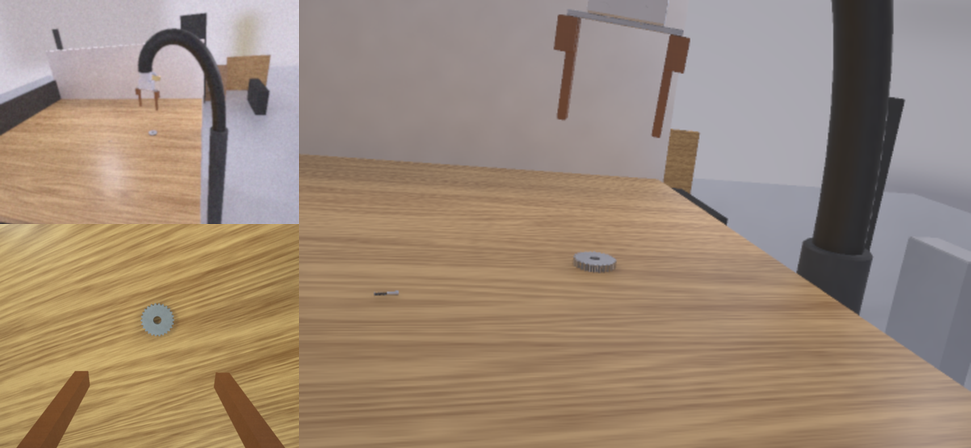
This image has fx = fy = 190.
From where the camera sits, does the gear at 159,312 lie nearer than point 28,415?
yes
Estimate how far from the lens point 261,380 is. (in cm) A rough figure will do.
29 centimeters
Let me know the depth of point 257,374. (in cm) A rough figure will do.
29 centimeters
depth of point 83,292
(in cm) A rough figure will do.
27 centimeters
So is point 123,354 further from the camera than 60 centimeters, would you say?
no
